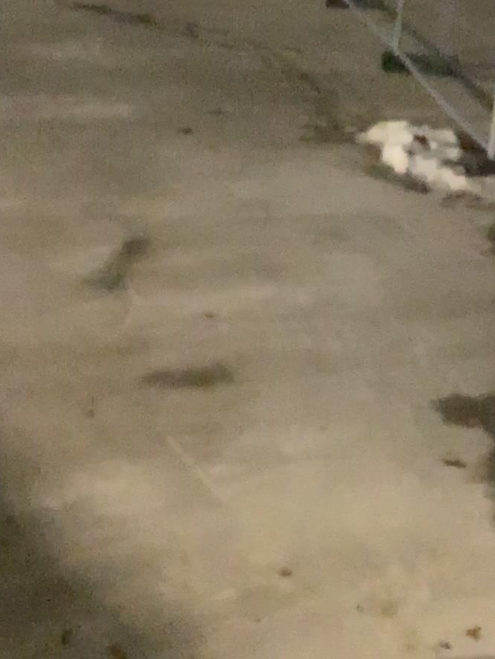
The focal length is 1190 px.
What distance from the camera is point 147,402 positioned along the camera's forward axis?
4.56 meters

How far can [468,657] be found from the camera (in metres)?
3.22

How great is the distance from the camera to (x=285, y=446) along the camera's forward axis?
4343 millimetres

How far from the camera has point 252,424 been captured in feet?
14.7

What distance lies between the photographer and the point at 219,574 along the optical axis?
365 cm

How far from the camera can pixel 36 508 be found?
12.8 ft

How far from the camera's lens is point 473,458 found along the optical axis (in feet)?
14.2
